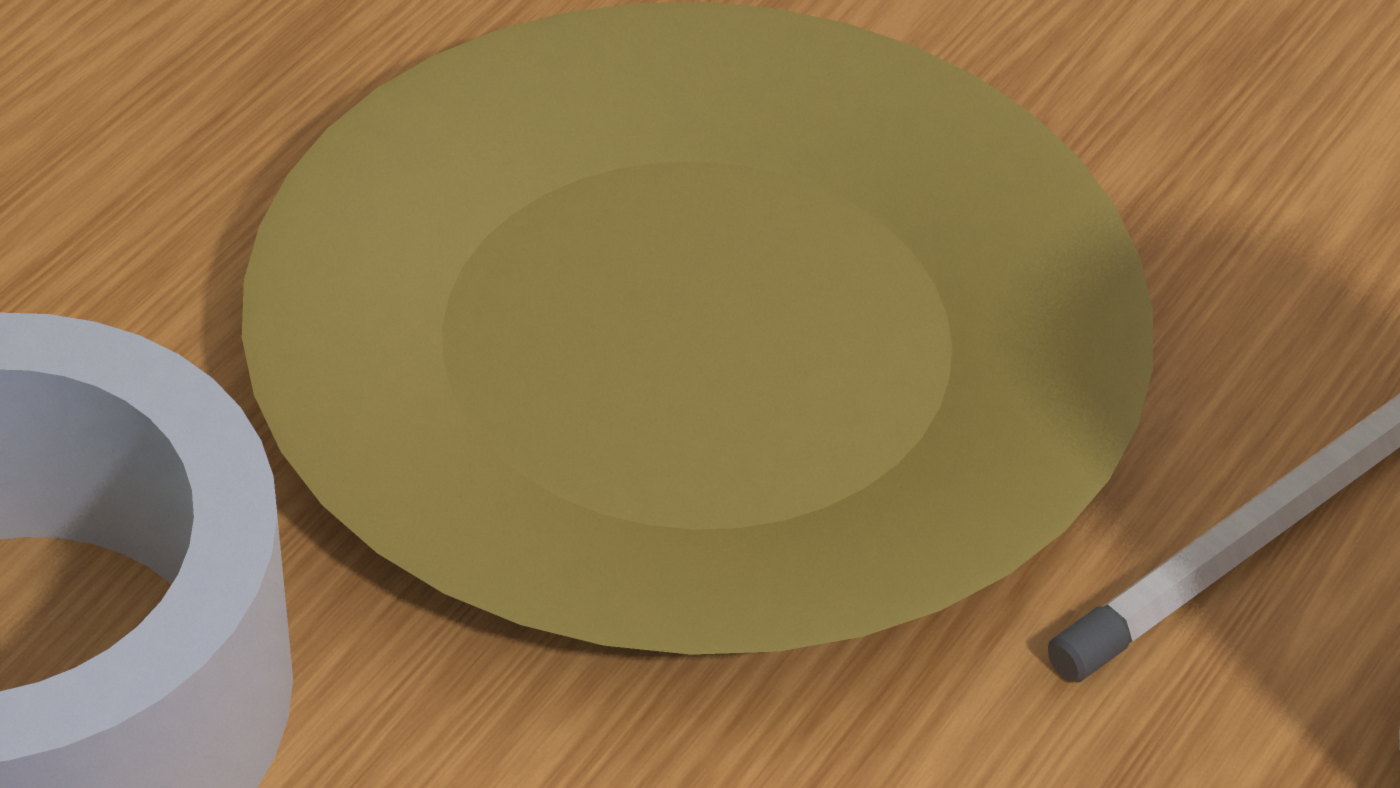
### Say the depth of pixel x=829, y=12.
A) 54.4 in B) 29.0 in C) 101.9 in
B)

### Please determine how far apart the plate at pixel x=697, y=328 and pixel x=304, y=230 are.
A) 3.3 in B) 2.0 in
A)

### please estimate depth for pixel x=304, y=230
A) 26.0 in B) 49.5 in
A)

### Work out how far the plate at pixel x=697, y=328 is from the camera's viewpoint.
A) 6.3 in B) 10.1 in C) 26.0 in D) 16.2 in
C)

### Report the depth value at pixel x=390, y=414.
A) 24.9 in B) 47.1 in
A)

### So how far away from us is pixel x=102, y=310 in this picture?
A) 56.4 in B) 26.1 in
B)

